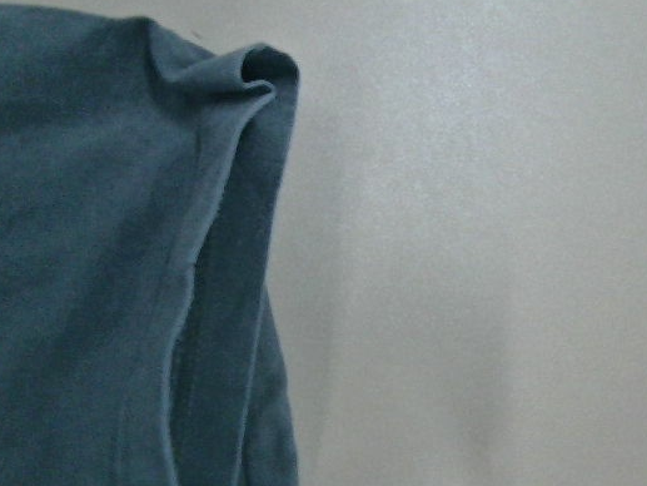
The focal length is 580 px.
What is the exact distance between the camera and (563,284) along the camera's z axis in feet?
0.648

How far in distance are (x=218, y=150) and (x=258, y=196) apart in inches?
0.70

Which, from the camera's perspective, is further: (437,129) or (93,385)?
(437,129)

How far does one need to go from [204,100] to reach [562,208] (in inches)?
5.02

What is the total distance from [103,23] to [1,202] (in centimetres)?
6.1

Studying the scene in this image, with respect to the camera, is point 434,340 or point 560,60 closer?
point 434,340

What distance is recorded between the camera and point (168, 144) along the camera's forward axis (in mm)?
180

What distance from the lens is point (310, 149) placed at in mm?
191

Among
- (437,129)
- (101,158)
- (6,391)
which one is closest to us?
(6,391)

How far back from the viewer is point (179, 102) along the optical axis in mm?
180

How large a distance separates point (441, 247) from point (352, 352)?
46mm

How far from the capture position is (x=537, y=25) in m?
0.215

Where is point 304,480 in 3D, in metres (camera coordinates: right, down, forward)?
(-0.005, 0.070, 0.171)

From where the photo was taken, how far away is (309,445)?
0.173 metres

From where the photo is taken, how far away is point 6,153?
16.8 centimetres

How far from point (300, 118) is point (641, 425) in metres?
0.155

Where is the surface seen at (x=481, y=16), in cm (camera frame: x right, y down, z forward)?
(5.8, -8.3, 21.1)

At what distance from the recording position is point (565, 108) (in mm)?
210

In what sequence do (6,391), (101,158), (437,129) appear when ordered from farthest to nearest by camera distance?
(437,129) > (101,158) > (6,391)

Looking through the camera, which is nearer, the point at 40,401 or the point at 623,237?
the point at 40,401

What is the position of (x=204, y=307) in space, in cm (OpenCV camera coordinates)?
(-3.4, 1.8, 16.6)

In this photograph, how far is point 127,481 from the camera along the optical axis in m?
0.153

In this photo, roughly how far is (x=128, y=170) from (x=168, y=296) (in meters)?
0.041
